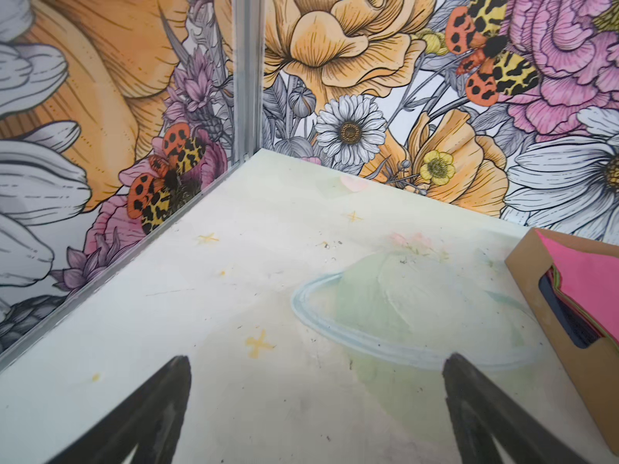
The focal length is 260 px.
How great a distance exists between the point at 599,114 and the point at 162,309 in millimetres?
587

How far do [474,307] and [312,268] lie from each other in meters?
0.185

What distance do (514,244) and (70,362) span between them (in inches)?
20.97

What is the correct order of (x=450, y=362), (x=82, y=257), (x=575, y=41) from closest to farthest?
1. (x=450, y=362)
2. (x=82, y=257)
3. (x=575, y=41)

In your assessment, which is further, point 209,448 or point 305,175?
point 305,175

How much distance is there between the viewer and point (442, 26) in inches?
13.46

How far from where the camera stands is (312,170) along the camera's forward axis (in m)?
0.448

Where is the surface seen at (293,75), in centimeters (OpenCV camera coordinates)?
(-2.6, -24.4, 42.7)

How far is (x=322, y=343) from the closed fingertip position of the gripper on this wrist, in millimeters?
136

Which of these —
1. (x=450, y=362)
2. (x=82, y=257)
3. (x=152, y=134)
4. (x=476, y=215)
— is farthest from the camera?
(x=476, y=215)

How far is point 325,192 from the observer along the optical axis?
400mm

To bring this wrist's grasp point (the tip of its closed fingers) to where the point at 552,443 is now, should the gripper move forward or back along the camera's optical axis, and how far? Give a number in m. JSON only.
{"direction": "back", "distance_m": 0.038}

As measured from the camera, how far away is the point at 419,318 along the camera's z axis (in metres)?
0.262

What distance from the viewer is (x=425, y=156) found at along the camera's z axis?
0.440 meters

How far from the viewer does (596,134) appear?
0.358m

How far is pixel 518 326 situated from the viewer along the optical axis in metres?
0.274

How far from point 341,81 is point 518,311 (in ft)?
1.263

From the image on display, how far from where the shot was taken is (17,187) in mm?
188

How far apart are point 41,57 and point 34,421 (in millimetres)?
216

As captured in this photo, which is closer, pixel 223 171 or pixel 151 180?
pixel 151 180

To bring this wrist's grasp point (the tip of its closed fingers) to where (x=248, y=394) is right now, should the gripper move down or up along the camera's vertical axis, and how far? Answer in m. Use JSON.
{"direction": "down", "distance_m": 0.060}

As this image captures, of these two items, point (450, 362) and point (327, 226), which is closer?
point (450, 362)

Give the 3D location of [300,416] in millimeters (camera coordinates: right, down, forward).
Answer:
(-6, 119, 184)

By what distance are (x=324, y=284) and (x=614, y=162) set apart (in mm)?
477

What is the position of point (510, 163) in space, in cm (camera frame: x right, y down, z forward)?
(33.0, -10.5, 40.9)

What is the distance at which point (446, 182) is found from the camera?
0.453 m

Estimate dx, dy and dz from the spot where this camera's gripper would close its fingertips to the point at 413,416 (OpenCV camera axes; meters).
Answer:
(0.074, 0.081, 0.098)
